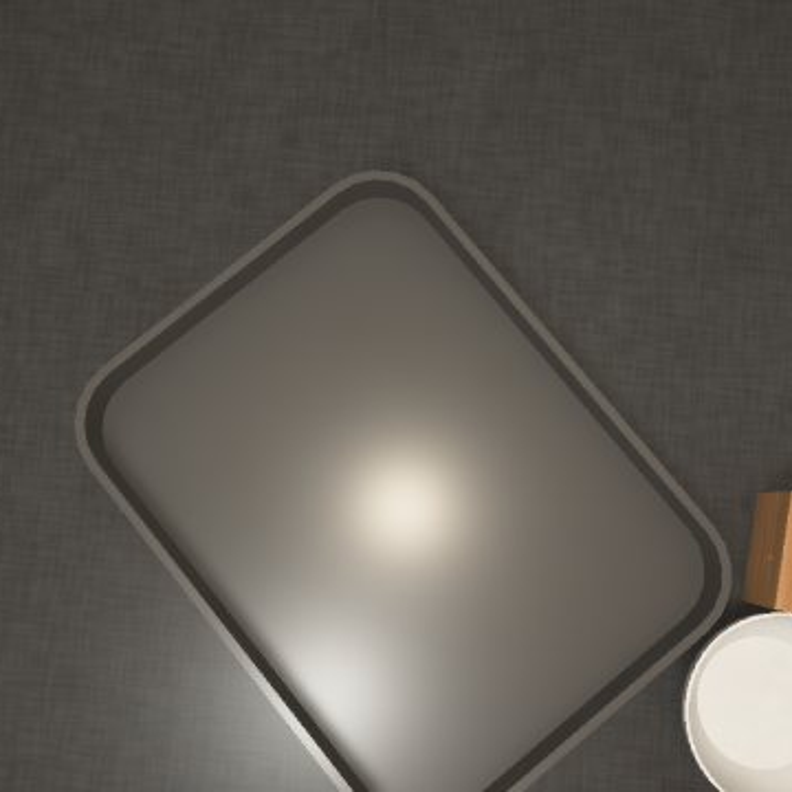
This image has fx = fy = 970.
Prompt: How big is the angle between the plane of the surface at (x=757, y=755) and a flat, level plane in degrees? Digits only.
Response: 1

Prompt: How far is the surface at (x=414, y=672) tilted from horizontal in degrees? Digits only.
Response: 0

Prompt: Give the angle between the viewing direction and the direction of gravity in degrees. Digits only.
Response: 7

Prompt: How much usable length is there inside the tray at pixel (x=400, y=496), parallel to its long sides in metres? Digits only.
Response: 0.396

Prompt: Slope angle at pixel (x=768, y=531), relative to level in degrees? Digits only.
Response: 90

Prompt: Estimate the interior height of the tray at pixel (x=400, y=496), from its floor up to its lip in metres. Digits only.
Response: 0.040

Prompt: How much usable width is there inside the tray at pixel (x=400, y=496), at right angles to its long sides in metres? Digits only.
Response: 0.299

